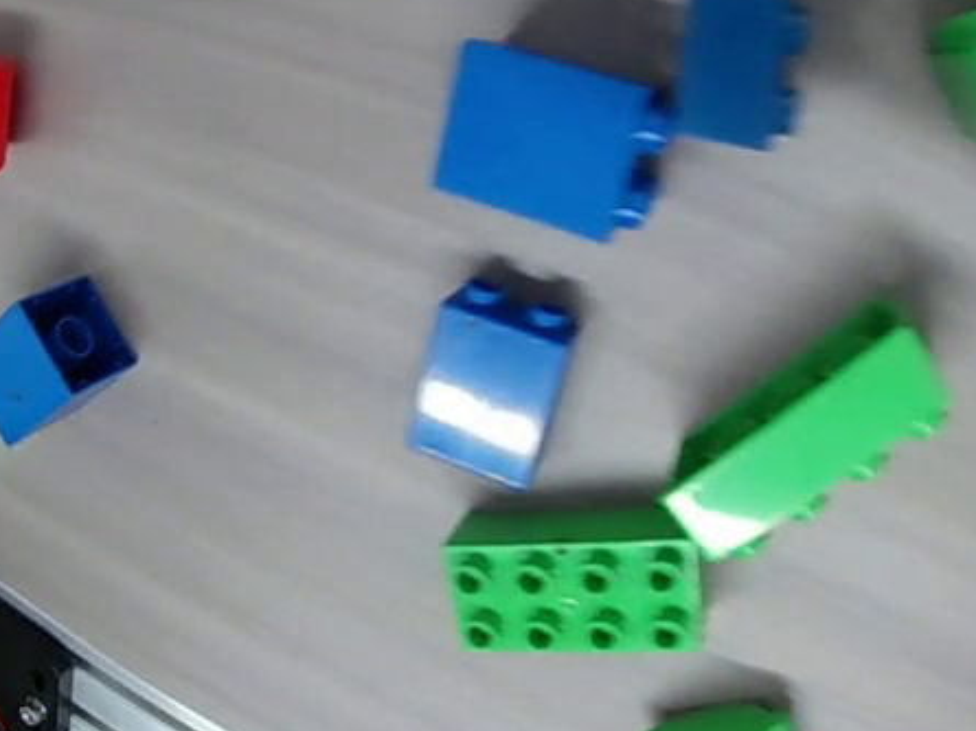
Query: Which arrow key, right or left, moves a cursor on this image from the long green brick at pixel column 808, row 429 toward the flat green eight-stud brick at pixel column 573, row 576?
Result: Left.
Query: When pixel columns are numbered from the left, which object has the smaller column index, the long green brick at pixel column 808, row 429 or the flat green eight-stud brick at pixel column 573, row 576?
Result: The flat green eight-stud brick.
